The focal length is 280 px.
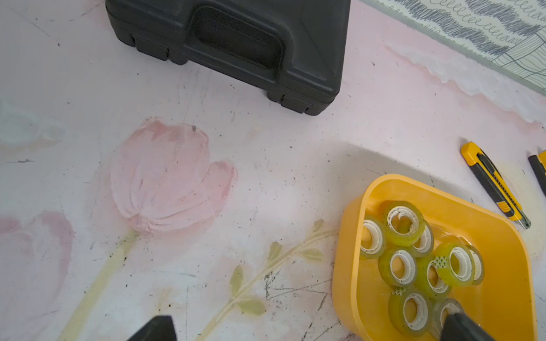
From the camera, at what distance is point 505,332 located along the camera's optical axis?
1.013ft

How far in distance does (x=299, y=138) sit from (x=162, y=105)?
0.490 feet

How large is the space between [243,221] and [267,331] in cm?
10.1

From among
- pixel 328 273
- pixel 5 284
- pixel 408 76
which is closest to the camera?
pixel 5 284

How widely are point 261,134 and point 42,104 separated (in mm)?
197

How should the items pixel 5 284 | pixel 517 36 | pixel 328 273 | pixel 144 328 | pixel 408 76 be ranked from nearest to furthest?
pixel 144 328, pixel 5 284, pixel 328 273, pixel 408 76, pixel 517 36

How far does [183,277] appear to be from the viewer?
0.271 metres

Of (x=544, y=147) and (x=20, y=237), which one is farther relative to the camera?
(x=544, y=147)

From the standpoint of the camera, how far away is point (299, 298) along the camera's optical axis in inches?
11.48

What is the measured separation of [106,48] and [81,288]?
0.212 meters

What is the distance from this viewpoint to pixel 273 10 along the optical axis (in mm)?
301

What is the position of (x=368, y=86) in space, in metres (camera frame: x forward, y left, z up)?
(0.397, -0.140, 0.115)

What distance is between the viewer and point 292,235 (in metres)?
0.308

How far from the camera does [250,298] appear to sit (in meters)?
0.280

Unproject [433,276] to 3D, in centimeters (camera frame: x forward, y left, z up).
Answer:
(33.3, -20.2, -12.5)

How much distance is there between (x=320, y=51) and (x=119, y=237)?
0.840 ft

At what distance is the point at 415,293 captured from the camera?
1.010 ft

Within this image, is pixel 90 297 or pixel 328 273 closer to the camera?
pixel 90 297

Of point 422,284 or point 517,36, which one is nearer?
point 422,284

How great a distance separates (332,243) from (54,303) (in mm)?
247

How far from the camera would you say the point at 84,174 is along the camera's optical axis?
10.80 inches

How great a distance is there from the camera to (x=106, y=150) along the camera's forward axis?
284mm

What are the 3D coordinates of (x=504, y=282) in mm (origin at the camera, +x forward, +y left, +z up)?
(325, -293, -133)
